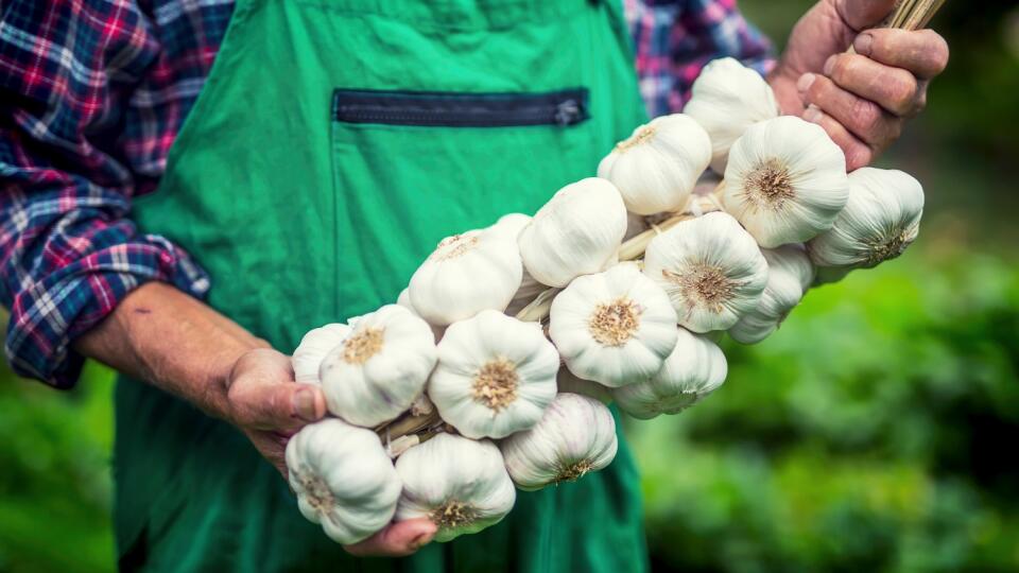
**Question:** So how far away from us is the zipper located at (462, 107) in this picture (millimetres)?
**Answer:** 805 millimetres

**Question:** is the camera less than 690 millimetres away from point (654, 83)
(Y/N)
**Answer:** N

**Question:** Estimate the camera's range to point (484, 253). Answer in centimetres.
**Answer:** 70.5 centimetres

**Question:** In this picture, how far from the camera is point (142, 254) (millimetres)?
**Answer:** 785 millimetres

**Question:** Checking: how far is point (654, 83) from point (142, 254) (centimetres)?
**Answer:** 36.1 centimetres

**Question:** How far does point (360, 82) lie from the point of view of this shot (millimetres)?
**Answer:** 784 millimetres

